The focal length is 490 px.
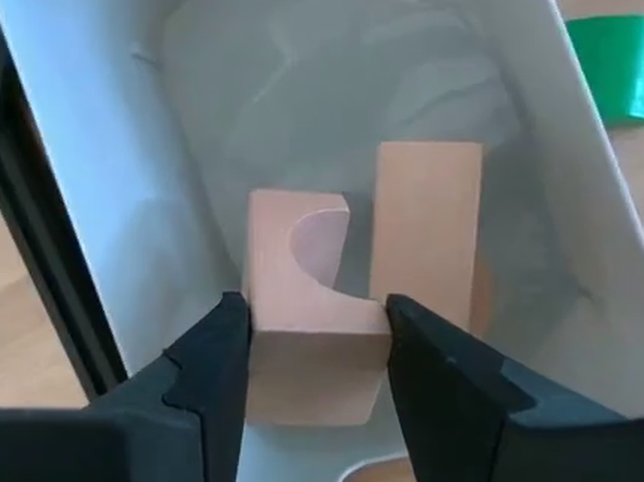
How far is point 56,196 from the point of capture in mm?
215

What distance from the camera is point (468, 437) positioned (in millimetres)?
70

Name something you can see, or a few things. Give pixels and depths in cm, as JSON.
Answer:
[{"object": "round notch", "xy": [308, 300], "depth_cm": 10.8}]

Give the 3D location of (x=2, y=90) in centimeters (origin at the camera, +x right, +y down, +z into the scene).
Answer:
(-14.1, -6.7, 19.9)

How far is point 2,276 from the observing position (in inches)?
9.01

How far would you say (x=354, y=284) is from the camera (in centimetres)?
19.5

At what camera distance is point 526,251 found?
184mm

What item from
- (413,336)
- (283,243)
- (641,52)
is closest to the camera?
(413,336)

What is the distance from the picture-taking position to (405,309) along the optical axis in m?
0.099

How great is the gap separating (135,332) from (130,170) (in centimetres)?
5.8

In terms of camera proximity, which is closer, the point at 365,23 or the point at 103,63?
the point at 103,63

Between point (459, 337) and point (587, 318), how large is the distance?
0.120m

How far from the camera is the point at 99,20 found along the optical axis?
0.168 meters

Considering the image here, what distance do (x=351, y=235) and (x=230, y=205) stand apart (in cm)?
5.3

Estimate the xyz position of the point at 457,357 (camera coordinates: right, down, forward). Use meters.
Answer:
(0.021, 0.018, 0.078)

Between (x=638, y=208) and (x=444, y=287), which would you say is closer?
(x=444, y=287)

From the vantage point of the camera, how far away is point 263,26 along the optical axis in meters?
0.195

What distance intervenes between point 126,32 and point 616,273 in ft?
0.625
